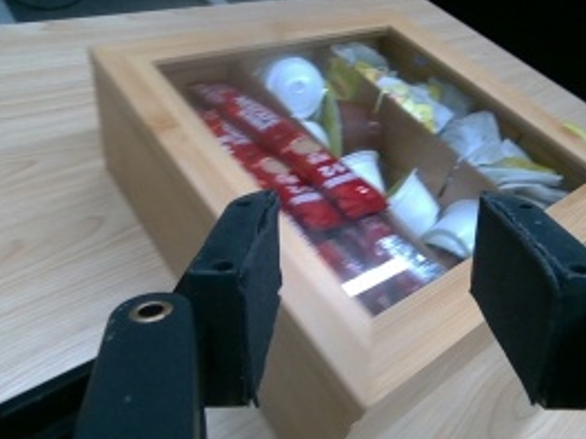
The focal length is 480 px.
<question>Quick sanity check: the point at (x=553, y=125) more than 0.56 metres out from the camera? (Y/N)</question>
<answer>N</answer>
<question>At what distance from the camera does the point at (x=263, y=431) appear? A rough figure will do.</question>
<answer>0.22 metres</answer>
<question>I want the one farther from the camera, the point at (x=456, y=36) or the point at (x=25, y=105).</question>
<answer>The point at (x=456, y=36)</answer>
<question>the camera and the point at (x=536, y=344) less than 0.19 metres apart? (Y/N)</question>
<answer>Y</answer>
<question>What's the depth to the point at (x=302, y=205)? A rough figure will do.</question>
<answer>0.22 metres</answer>
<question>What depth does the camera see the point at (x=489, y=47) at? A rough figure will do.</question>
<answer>0.57 metres</answer>
